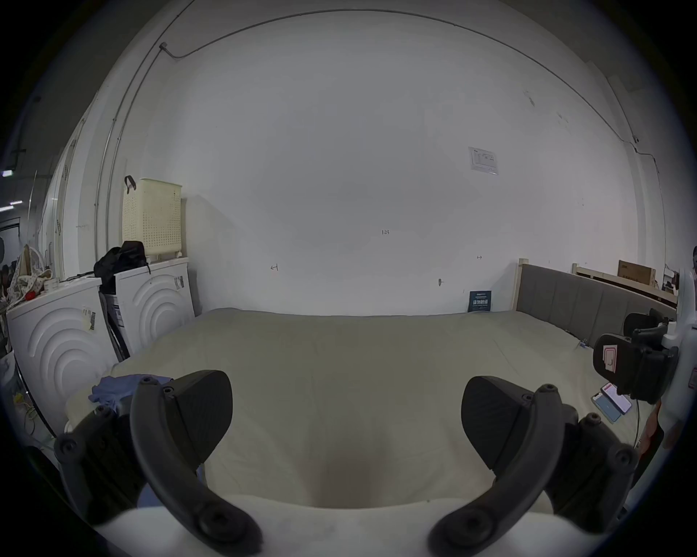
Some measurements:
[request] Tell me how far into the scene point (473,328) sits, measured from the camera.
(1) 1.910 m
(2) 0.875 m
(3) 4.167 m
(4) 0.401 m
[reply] (2)
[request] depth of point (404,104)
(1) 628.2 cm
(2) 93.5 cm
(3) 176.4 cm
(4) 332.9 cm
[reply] (2)
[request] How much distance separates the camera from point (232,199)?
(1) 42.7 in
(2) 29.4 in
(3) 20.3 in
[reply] (1)
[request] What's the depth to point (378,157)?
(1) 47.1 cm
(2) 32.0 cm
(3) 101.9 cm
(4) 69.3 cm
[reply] (3)
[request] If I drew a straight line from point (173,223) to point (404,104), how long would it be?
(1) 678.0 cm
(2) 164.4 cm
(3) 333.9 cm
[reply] (2)
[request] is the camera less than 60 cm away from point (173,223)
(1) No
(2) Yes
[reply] (1)
